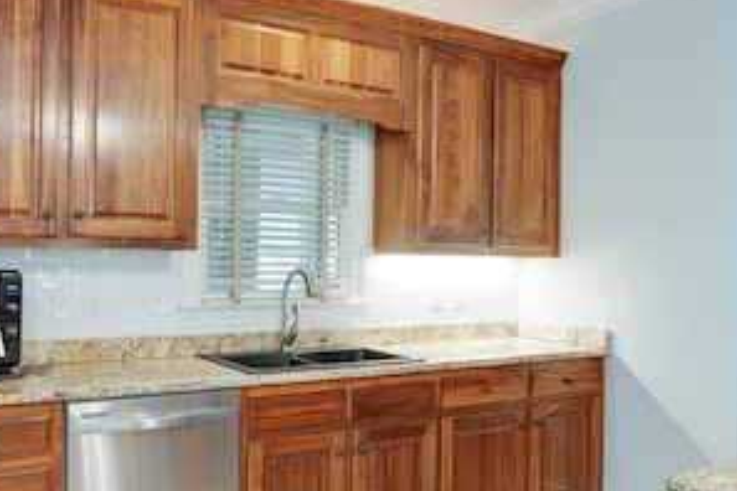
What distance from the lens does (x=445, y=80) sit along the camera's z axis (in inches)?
147

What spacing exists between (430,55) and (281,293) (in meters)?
1.35

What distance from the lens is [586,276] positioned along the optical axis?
4.06 m

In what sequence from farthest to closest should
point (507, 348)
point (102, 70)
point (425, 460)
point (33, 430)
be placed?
1. point (507, 348)
2. point (425, 460)
3. point (102, 70)
4. point (33, 430)

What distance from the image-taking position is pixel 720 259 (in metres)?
3.48

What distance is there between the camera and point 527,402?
3607mm

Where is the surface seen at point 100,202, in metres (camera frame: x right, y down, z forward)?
(-1.00, -0.16, 2.74)

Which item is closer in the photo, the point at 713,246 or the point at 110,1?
the point at 110,1

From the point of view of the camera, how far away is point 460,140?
3.79 metres

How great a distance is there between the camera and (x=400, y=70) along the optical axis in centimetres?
359

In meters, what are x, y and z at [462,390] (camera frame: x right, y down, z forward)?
(0.41, 0.65, 3.36)

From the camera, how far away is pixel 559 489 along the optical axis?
3736mm

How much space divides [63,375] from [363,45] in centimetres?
194

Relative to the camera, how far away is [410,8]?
13.0ft

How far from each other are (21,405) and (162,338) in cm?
90

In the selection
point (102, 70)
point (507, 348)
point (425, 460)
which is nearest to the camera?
point (102, 70)

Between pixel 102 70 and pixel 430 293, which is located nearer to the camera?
pixel 102 70

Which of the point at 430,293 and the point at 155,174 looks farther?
the point at 430,293

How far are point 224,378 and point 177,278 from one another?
2.30 feet

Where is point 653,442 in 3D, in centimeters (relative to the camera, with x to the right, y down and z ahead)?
(137, 96, 371)

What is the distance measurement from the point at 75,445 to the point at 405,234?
1.86 meters

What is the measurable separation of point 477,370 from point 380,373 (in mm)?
551

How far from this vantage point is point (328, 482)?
2969 millimetres
